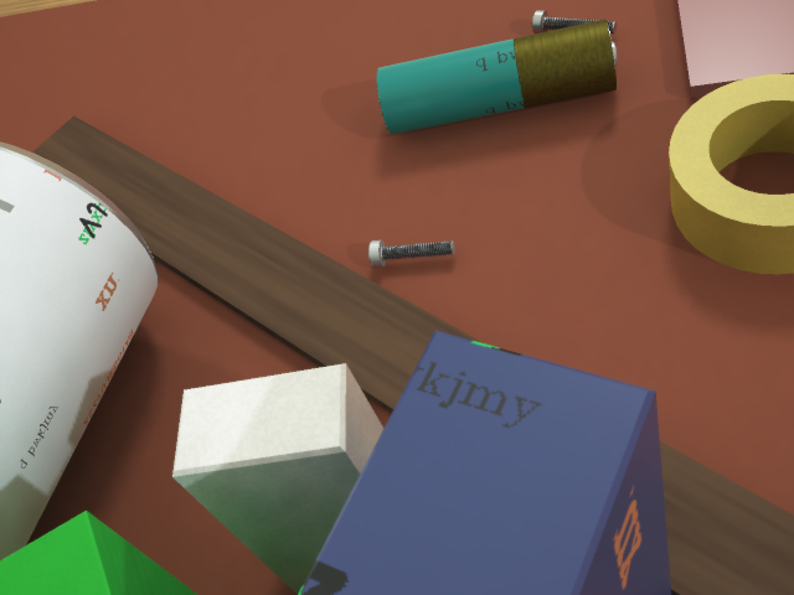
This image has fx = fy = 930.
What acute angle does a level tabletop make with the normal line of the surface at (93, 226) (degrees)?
22
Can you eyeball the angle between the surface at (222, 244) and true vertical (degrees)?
90
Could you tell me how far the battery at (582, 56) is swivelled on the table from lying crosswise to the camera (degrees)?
0
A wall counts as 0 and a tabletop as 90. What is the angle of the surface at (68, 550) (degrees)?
90
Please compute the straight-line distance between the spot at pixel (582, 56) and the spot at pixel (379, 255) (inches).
3
